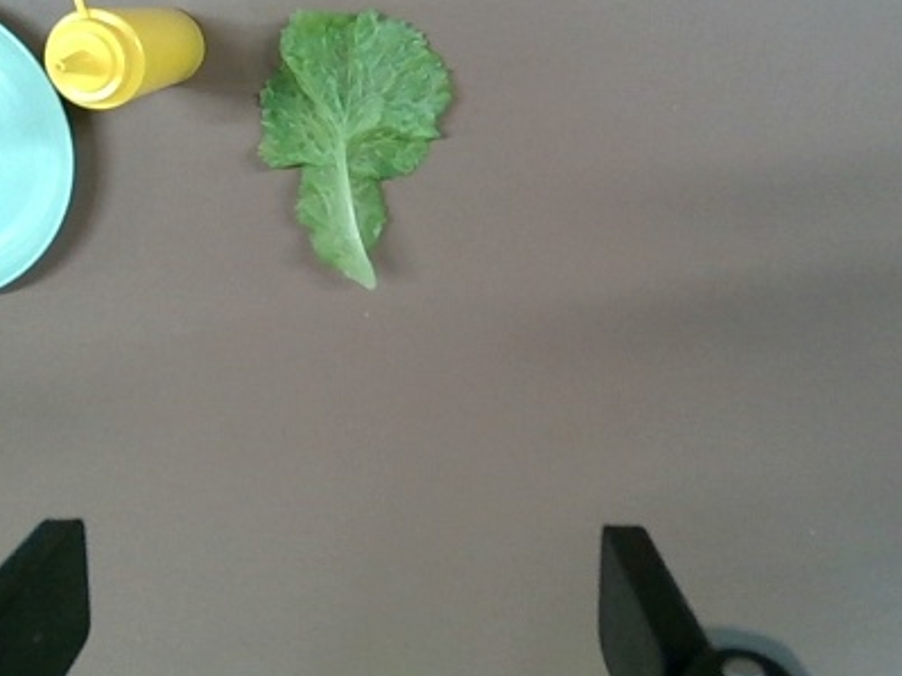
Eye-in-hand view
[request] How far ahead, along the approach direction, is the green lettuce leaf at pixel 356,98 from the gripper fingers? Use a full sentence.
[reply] To be level with the green lettuce leaf at pixel 356,98, the gripper must still advance 393 mm.
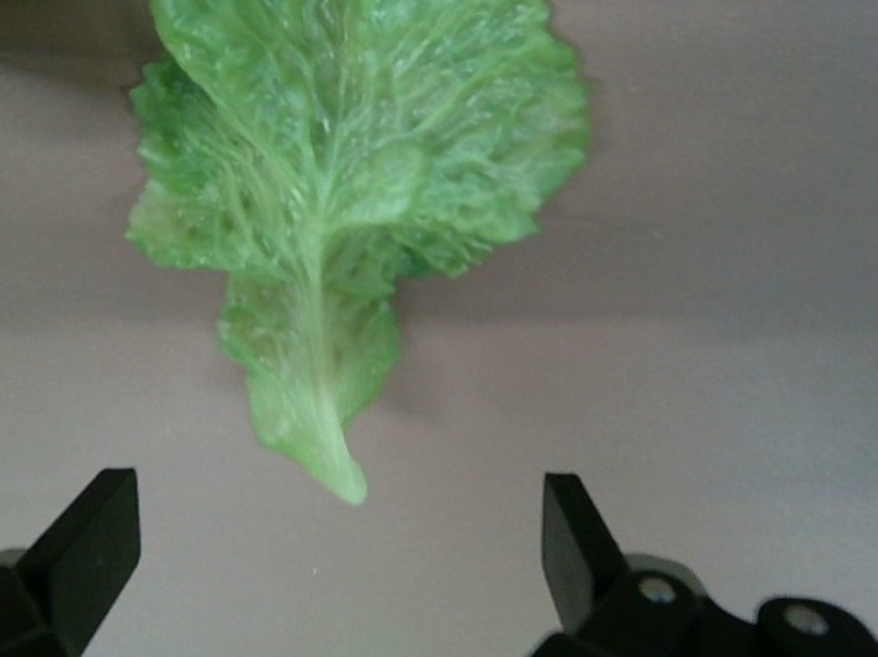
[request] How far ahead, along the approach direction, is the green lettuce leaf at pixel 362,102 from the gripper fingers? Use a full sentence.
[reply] To be level with the green lettuce leaf at pixel 362,102, the gripper must still advance 18 mm.
